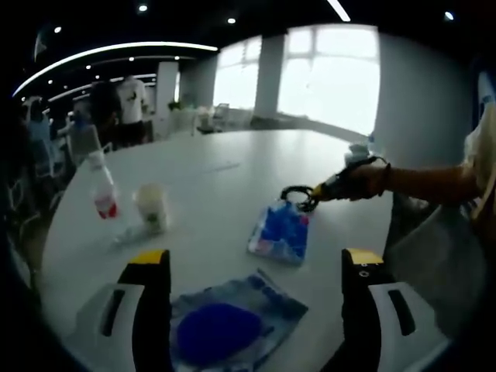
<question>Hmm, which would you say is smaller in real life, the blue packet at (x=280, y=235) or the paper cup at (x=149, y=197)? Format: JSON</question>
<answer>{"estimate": "paper cup"}</answer>
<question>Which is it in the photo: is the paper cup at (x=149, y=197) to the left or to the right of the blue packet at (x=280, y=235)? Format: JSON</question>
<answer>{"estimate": "left"}</answer>
